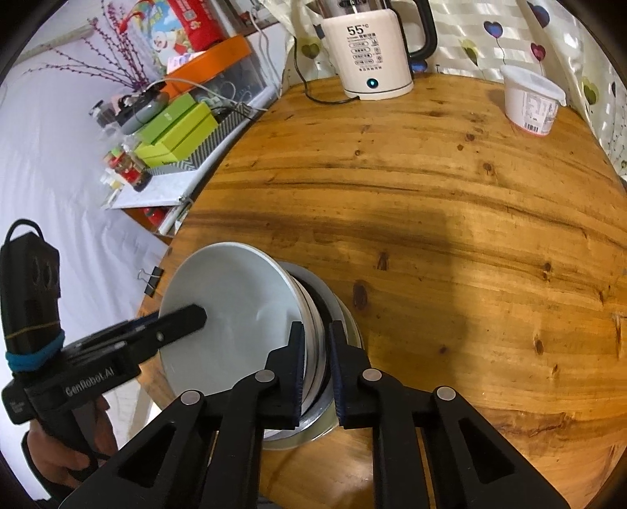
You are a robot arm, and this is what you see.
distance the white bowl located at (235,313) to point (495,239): 9 in
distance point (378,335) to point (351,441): 4 in
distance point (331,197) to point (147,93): 21 in
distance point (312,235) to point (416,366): 7 in
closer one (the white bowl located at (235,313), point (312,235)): the white bowl located at (235,313)
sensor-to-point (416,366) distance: 7 in
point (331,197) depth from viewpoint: 11 in
